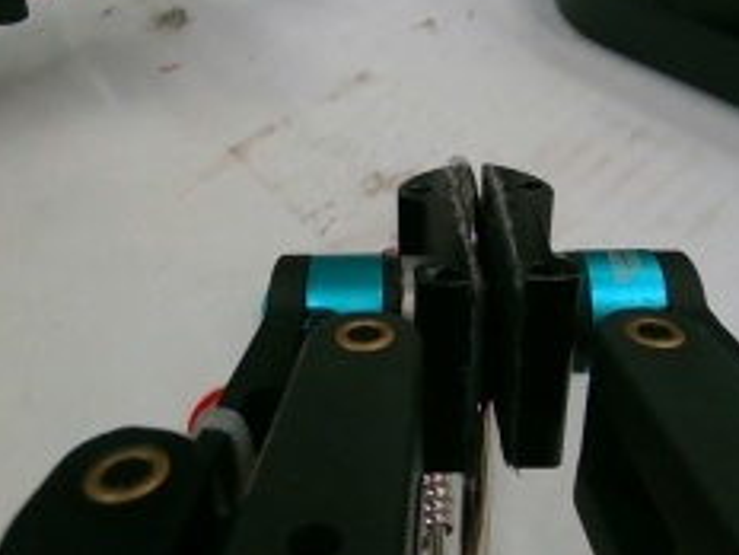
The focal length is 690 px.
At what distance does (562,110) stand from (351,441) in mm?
246

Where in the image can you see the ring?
(457,543)

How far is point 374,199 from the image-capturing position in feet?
0.876

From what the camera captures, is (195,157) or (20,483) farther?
(195,157)

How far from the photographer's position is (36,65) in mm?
402

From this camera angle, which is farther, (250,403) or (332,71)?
(332,71)

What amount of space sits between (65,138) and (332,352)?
12.38 inches

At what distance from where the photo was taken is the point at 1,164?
34.1 centimetres

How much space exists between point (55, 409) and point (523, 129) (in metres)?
0.199

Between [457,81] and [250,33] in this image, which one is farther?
[250,33]

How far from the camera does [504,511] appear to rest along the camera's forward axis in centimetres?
17.9

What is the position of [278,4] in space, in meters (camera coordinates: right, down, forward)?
(-0.050, -0.153, 0.389)

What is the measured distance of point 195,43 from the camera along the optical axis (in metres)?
0.380

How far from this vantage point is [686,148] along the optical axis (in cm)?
24.8

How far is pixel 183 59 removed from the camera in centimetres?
37.0

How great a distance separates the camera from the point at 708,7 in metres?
0.279

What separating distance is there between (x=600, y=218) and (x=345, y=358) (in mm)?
186

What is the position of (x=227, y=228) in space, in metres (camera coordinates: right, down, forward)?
(-0.055, -0.019, 0.274)
